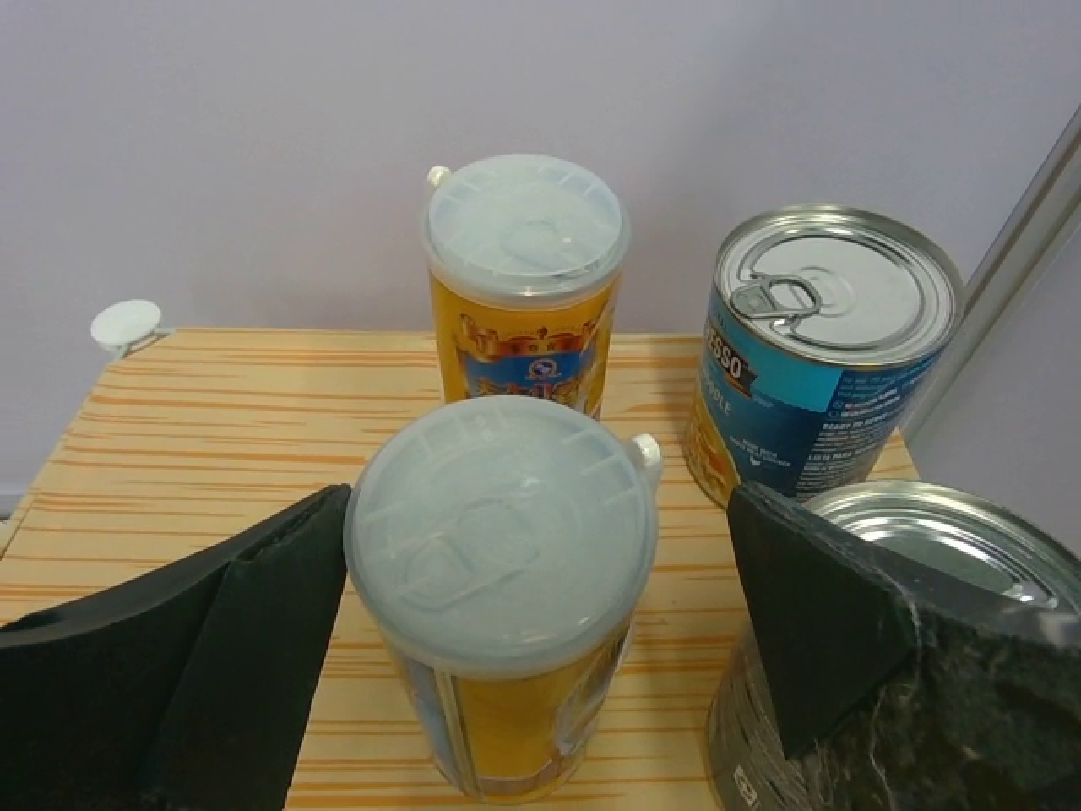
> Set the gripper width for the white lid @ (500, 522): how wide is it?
6.5 cm
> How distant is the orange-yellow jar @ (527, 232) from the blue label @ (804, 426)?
12.1 cm
